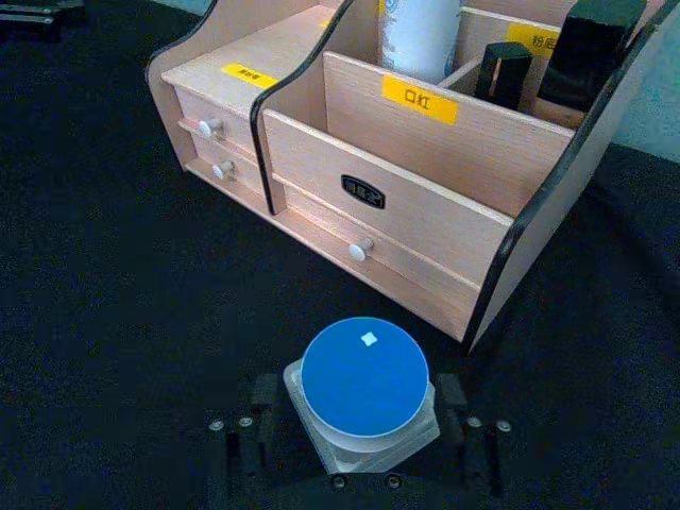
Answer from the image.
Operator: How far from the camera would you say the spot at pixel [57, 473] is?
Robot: 20.7 cm
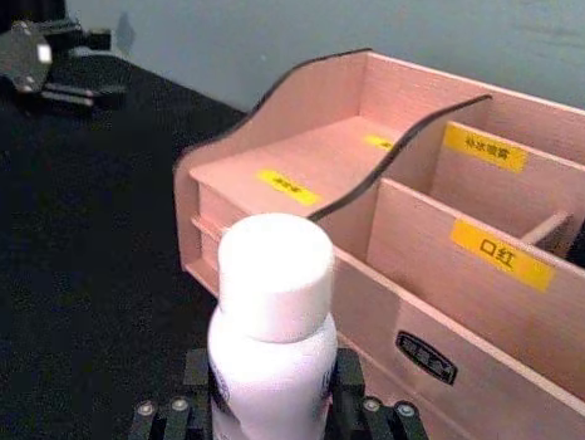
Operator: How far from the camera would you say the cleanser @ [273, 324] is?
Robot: 13.2 cm
